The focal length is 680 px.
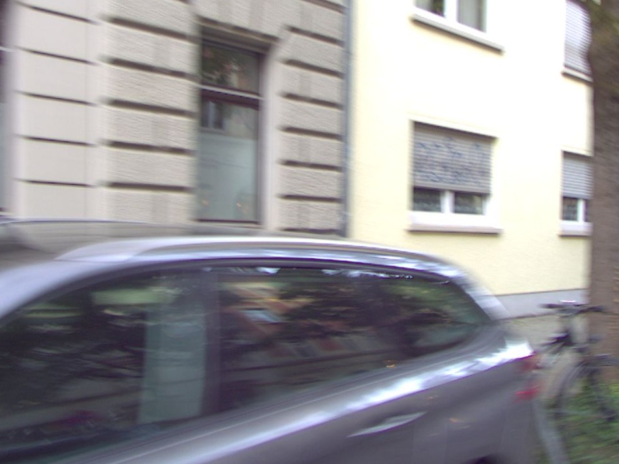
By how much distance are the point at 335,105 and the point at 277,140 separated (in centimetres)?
99

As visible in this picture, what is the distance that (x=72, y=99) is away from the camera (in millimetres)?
6184

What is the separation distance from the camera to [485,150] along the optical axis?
35.8 ft

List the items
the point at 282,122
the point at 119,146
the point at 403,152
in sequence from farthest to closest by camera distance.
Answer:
the point at 403,152
the point at 282,122
the point at 119,146

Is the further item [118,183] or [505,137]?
[505,137]

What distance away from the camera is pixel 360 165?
880cm

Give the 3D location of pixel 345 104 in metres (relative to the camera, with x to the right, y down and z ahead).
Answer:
(0.43, -1.51, 8.43)

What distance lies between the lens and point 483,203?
11.2 meters

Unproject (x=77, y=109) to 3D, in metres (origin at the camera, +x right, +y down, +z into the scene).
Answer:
(-2.15, -1.09, 6.19)

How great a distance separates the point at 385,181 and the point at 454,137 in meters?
1.84

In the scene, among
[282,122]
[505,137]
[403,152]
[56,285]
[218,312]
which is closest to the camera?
[56,285]

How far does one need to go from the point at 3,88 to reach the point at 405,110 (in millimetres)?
5284

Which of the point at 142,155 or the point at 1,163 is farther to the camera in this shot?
the point at 142,155

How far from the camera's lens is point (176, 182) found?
6737 millimetres

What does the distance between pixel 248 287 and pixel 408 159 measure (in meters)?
7.43

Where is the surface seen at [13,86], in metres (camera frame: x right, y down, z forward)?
(-2.63, -1.24, 5.95)

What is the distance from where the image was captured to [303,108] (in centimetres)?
787

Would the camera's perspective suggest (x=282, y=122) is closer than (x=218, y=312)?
No

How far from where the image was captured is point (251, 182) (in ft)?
26.0

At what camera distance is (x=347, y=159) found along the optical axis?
8.49 m

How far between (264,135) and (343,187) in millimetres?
1253

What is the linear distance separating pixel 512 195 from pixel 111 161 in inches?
283

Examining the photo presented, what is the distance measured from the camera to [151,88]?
6.54m
